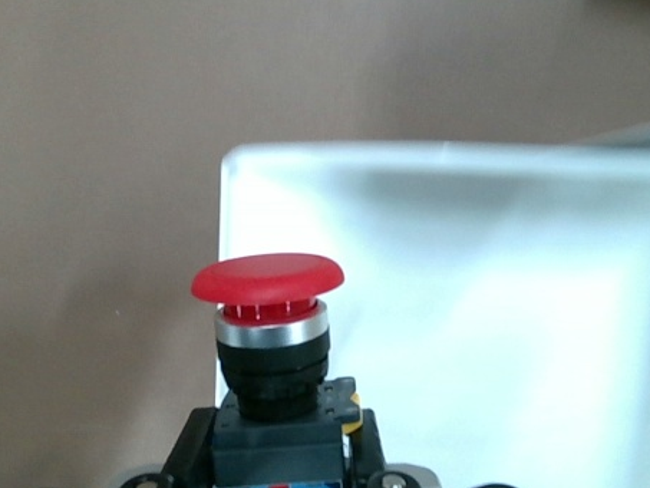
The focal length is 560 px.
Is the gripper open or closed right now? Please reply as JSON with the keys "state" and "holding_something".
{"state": "closed", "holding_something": true}

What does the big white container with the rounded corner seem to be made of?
It seems to be made of smooth plastic.

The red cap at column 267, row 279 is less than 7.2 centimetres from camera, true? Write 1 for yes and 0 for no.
0

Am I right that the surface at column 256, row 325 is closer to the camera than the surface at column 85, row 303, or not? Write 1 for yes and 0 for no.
1

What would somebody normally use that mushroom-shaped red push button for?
Stopping a machine in an emergency

